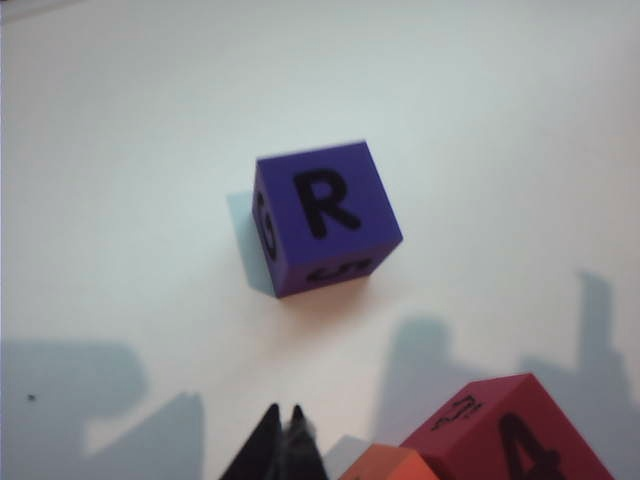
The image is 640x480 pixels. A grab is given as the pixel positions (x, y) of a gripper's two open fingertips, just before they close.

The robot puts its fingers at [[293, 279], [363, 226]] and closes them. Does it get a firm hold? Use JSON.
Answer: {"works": false, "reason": "too_narrow"}

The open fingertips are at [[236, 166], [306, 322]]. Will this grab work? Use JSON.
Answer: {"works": true}

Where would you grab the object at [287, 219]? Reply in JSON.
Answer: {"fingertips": [[228, 207], [401, 249]]}

